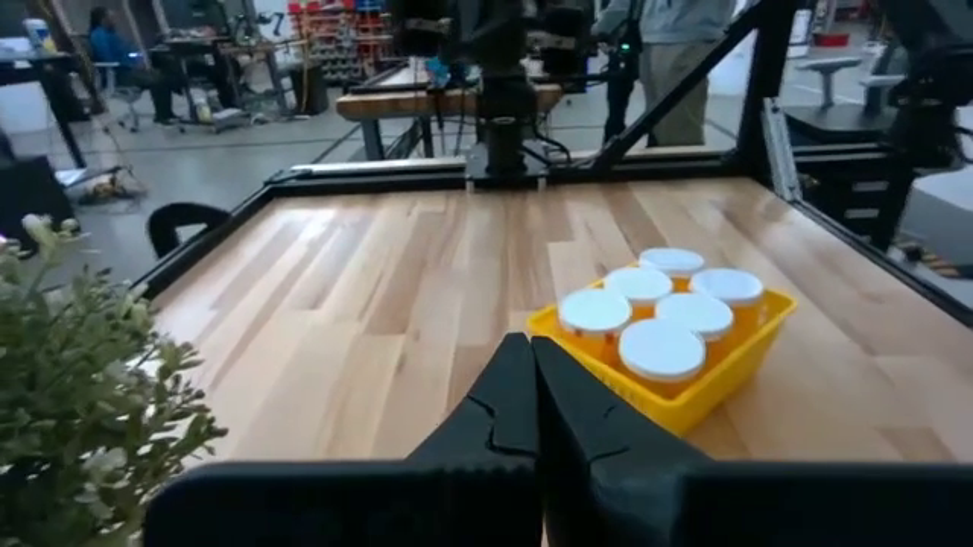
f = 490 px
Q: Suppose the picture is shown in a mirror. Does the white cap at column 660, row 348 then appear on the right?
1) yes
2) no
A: 2) no
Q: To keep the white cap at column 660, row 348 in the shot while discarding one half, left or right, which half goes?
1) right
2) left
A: 2) left
